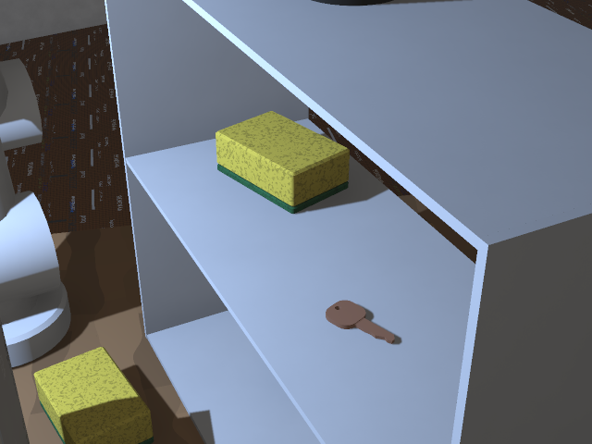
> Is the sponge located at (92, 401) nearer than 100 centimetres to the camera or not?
Yes
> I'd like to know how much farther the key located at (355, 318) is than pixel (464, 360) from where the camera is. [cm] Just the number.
24.5
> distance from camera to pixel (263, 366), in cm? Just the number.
82.7
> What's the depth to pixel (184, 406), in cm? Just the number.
79.0
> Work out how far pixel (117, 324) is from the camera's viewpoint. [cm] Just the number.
88.9
